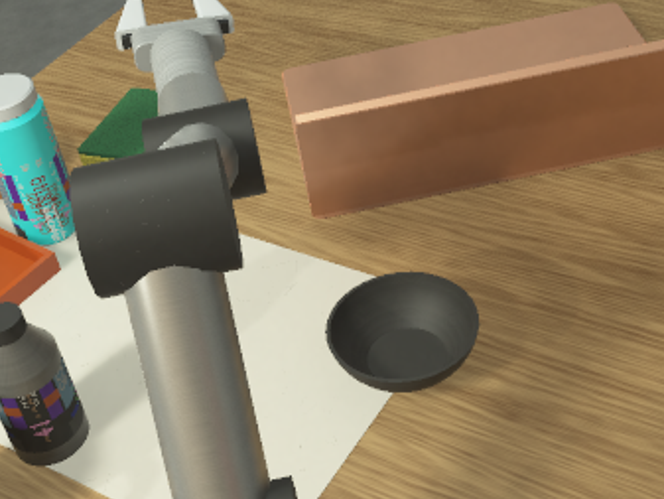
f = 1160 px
The distance from the camera to the bottle @ column 30, row 387 comes out to 79.8 cm.
The laptop @ column 511, row 105 is at a depth of 84.5 cm.
Depth-wise, of the point at column 625, row 42 and the point at column 24, row 413, the nearer is the point at column 24, row 413.
